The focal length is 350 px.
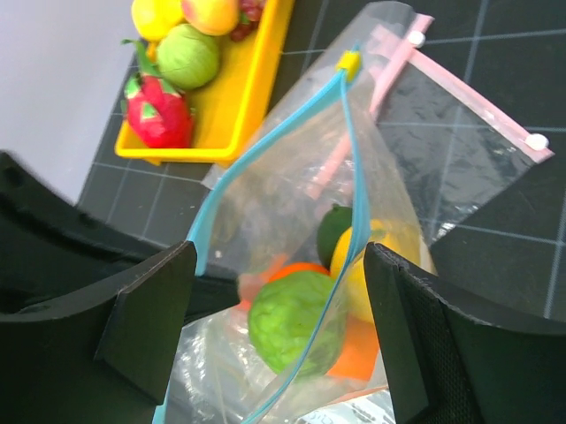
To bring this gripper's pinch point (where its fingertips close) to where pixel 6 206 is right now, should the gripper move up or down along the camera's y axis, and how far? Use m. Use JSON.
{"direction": "up", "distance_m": 0.020}

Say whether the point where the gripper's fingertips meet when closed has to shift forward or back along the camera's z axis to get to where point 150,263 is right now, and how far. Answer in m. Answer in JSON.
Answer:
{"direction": "back", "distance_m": 0.041}

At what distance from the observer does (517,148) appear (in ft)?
1.086

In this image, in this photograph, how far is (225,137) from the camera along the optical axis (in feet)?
1.708

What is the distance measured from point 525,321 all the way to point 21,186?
15.9 cm

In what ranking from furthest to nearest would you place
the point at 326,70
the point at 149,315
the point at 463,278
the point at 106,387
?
the point at 326,70 → the point at 463,278 → the point at 149,315 → the point at 106,387

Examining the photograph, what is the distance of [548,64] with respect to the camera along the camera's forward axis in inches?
13.37

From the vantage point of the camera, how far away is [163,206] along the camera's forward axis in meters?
0.552

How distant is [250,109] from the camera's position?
0.448 metres

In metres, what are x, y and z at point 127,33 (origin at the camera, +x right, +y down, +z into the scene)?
(-0.336, -0.383, 0.736)

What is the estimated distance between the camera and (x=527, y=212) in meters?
0.315

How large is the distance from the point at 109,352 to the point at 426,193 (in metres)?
0.346

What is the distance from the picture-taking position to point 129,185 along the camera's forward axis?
1.994 feet

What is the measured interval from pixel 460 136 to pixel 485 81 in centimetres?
6.6

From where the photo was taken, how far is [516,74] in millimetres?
352

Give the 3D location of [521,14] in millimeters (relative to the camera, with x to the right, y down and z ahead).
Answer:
(252, -210, 365)

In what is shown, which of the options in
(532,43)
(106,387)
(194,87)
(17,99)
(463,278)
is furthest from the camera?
(17,99)

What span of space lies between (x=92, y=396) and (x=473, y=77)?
429 millimetres

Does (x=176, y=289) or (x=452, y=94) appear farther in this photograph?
(x=452, y=94)

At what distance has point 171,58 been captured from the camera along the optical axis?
512mm

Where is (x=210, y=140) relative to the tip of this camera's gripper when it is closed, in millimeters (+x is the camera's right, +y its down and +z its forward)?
(-112, -127, 384)

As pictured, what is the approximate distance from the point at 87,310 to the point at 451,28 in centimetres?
46.7

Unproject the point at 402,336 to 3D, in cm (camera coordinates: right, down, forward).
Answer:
(3.4, 3.6, 9.9)

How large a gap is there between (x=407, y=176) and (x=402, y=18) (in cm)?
20.2

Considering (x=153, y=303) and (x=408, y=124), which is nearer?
(x=153, y=303)

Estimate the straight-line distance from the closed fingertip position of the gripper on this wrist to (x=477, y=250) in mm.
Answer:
257

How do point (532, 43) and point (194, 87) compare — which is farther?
point (194, 87)
